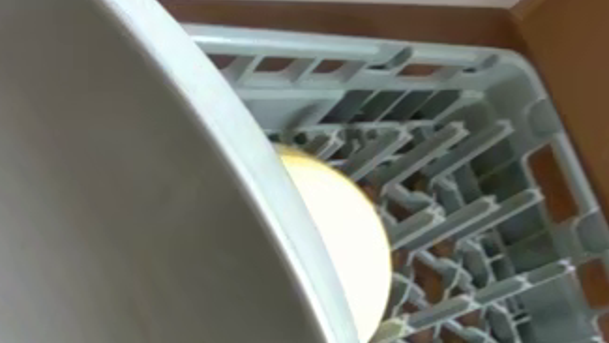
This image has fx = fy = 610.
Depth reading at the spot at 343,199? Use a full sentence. The spot at 343,199 lies at roughly 268 mm from the camera.
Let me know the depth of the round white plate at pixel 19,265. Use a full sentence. In this image, the depth of the round white plate at pixel 19,265 is roughly 141 mm.
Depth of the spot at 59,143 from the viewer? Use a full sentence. The range from the camera to the spot at 59,143 is 125 mm.
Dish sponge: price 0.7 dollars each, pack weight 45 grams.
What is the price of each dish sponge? 0.7 dollars
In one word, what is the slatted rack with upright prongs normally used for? Drying
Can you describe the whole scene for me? A grey plastic dish rack with rows of upright prongs sits on a brown surface. A pale round item with a yellowish edge stands in it, and a large, smooth grey curved object close to the camera fills the left side of the view.
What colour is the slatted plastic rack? Light grey
